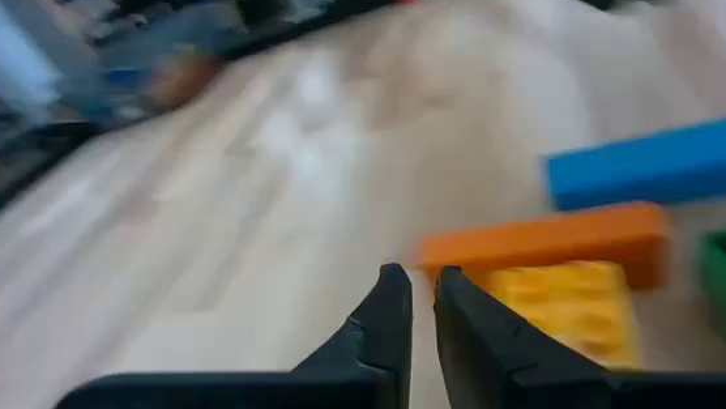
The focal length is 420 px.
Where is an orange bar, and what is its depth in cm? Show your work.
Position in the image: (620, 233)
Edge pixels: (425, 240), (668, 246)
Size in pixels = √((668 − 425)² + (246 − 240)²) = 243 px
True size ≈ 7.3 cm
Depth = focal length × true size ÷ size in pixels = 420 × 7.3 ÷ 243 = 12.6 cm
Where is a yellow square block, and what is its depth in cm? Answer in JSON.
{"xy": [571, 298], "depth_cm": 11.5}
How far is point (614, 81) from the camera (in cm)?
21.8
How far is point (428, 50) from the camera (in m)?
0.351
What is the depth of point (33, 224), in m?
0.394
